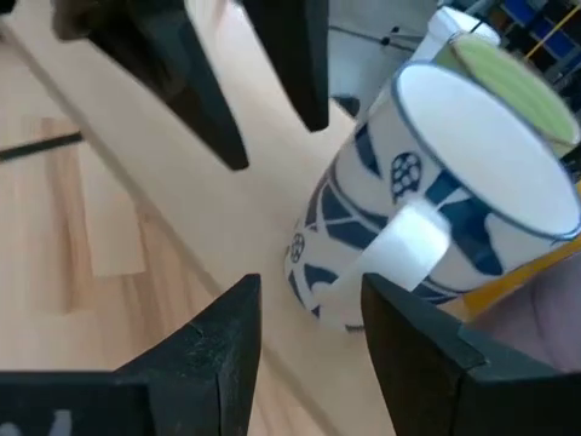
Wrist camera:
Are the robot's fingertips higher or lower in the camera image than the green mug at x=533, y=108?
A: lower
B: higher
A: lower
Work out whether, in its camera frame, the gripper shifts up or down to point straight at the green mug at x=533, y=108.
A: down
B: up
B: up
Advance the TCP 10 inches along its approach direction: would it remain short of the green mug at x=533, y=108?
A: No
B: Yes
A: No
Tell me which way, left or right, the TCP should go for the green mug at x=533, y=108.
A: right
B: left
A: right
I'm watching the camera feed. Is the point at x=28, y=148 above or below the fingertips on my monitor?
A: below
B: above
B: above
